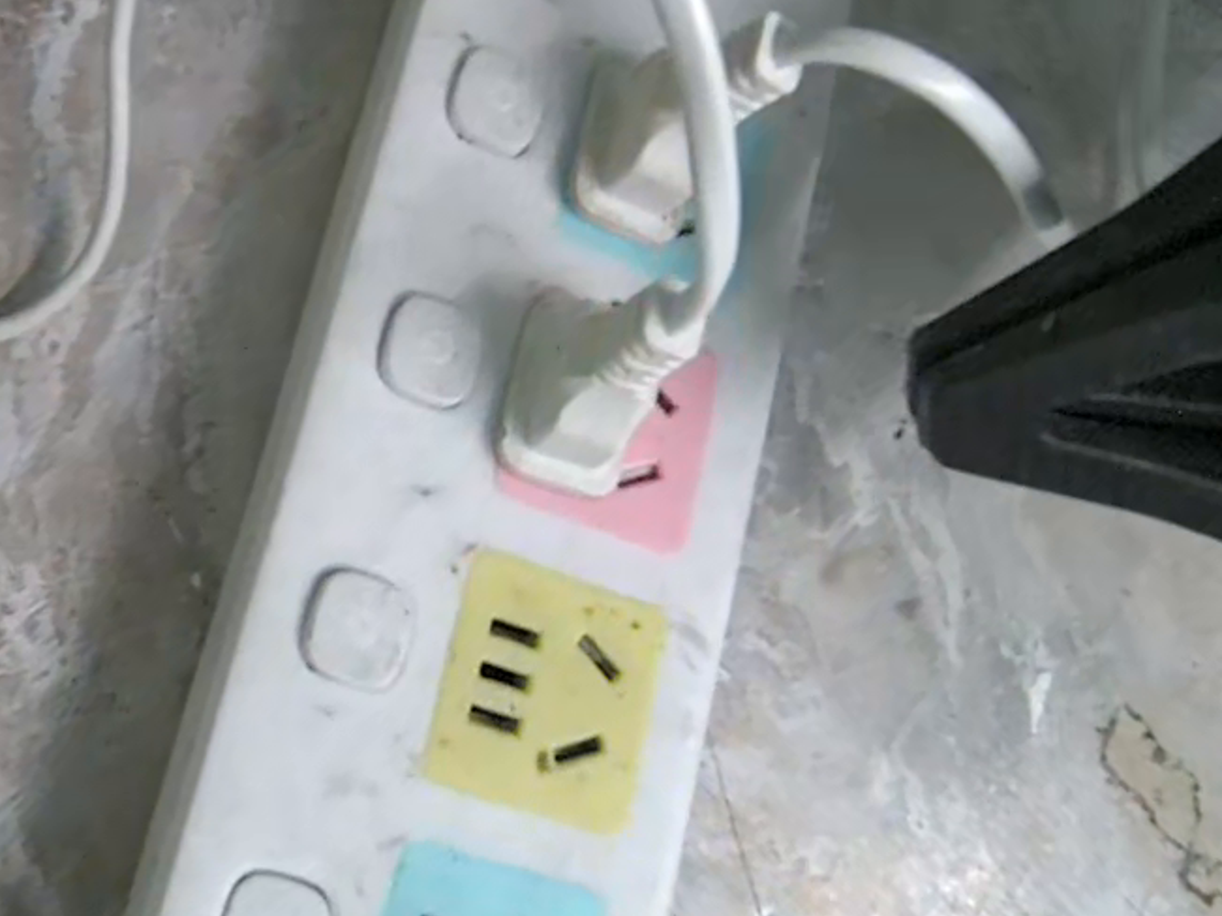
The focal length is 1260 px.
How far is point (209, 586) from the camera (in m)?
0.210
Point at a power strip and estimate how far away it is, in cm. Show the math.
Location: (415, 847)
Endpoints: (216, 620), (704, 717)
Span in the image = sqrt((704 - 216)^2 + (717 - 620)^2) = 498 px
Actual span ≈ 7.7 cm
Distance from the camera = focal length * actual span / span in the image = 1260 * 7.7 / 498 = 19.5 cm
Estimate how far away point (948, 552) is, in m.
0.249
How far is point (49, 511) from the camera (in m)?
0.205
